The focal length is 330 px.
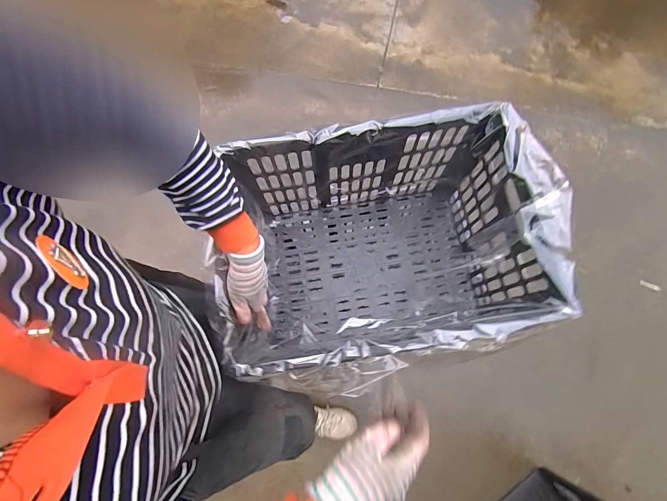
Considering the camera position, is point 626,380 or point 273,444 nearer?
point 273,444

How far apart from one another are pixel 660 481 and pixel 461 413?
0.636 meters

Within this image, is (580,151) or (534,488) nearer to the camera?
(534,488)

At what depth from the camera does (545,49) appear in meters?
1.517

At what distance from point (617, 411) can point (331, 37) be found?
6.482ft

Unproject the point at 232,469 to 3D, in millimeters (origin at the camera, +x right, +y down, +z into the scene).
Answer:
(-160, 346, 518)

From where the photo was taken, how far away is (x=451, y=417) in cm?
122.6

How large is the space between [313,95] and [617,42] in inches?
56.65

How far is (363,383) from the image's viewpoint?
71.9 cm

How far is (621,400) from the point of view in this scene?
1.211 meters

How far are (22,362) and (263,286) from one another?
0.329 m

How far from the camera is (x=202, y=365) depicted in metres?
0.411

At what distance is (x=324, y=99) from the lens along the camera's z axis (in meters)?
1.543

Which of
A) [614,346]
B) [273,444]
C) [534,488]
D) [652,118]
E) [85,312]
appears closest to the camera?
[85,312]

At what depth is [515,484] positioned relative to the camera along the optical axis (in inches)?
44.45

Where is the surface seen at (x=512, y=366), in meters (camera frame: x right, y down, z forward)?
(0.752, 0.488, 1.374)

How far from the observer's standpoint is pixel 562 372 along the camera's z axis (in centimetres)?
130.9

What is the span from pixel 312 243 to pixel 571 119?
138.6 cm

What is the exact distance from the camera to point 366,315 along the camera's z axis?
2.356ft

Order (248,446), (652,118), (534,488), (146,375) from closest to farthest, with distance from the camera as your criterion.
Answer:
1. (146,375)
2. (248,446)
3. (534,488)
4. (652,118)

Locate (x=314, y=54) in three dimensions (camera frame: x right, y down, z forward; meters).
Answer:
(-0.092, -0.937, 1.561)

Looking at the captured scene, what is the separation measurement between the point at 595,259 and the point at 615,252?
77 mm
